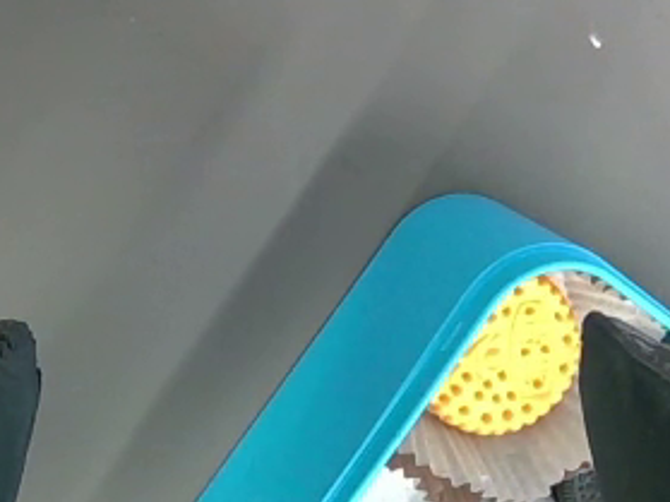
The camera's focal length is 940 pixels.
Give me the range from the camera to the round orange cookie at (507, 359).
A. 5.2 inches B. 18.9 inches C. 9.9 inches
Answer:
C
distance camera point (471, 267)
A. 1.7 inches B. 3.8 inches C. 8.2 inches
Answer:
C
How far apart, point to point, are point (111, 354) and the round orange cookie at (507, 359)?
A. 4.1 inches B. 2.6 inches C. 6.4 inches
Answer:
A
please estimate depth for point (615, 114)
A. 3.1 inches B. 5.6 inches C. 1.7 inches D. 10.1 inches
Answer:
D
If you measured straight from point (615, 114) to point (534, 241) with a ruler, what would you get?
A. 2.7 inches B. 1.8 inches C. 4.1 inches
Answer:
A
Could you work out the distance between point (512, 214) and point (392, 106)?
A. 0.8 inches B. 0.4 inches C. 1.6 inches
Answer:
C
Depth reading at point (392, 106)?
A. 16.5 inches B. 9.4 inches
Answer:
B
